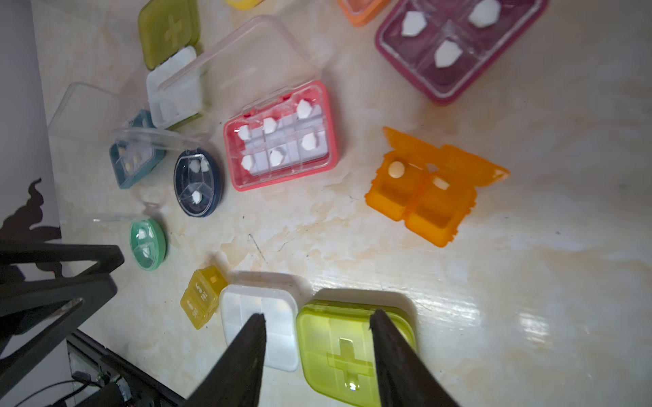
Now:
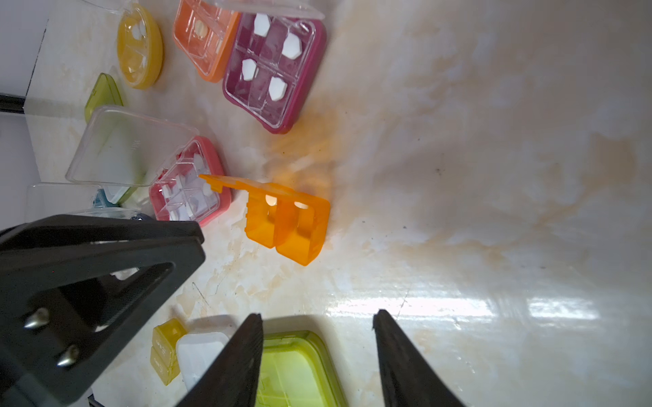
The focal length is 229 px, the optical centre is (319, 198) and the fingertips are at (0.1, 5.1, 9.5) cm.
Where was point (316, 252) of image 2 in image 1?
[452, 235]
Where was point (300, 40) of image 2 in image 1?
[501, 8]
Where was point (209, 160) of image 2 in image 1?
[328, 112]
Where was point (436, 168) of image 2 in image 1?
[621, 185]
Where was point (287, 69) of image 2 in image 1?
[472, 36]
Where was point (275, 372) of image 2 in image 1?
[360, 340]
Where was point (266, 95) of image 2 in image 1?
[431, 58]
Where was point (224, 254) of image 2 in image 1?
[304, 214]
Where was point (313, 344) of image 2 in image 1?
[407, 321]
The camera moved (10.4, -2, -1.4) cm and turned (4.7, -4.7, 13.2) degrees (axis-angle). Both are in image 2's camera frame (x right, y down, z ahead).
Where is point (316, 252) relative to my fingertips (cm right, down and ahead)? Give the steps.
In image 1: (452, 235)
Lens distortion: small
Corrected for the turn = (452, 235) rotated by (-4.7, 4.7, -13.2) degrees = (488, 221)
Parallax in x = 488 − 316 = 172 px
Pixels from centre = 488 − 319 = 169 px
Depth = (focal length × move right − pixels from centre × move ahead) / parallax = (229 × 10.4 − 169 × (-1.4)) / 172 = (2381.6 − (-236.6)) / 172 = 2618.2 / 172 = 15.2 cm
Right of the camera ≈ -0.2 cm
Down from the camera ≈ 3.3 cm
From the fingertips = (right, down, depth) − fingertips = (-0.2, 3.3, 15.2) − (0.1, 5.1, 9.5) = (-0.3, -1.8, 5.7) cm
Would the fingertips close on that exact spot? no
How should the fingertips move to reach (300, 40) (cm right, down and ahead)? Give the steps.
In image 1: (501, 8)
Lens distortion: small
Corrected for the turn = (501, 8) rotated by (-4.7, 4.7, -13.2) degrees = (472, -10)
Parallax in x = 472 − 300 = 172 px
Pixels from centre = 472 − 319 = 153 px
Depth = (focal length × move right − pixels from centre × move ahead) / parallax = (229 × 10.4 − 153 × (-1.4)) / 172 = (2381.6 − (-214.2)) / 172 = 2595.8 / 172 = 15.1 cm
Right of the camera ≈ -1.2 cm
Down from the camera ≈ -9.7 cm
From the fingertips = (right, down, depth) − fingertips = (-1.2, -9.7, 15.1) − (0.1, 5.1, 9.5) = (-1.3, -14.8, 5.6) cm
Would the fingertips close on that exact spot? no
